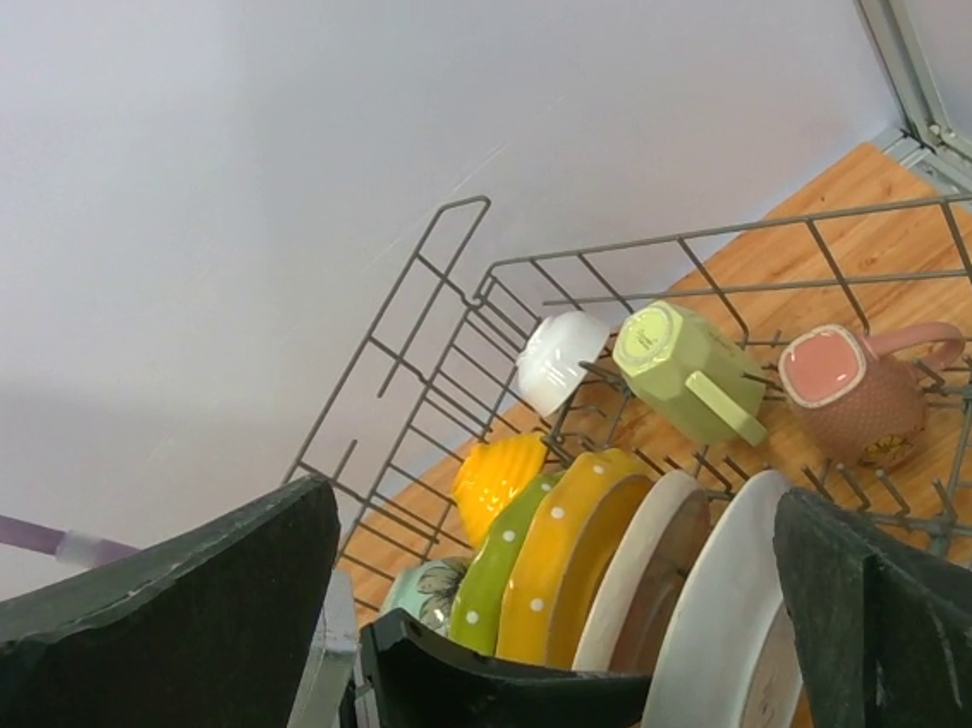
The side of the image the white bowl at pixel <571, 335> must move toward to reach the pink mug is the right.
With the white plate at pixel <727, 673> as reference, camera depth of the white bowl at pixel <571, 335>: farther.
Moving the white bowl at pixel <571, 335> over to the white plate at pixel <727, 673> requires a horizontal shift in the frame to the right.
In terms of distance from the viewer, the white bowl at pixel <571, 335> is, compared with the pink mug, farther.
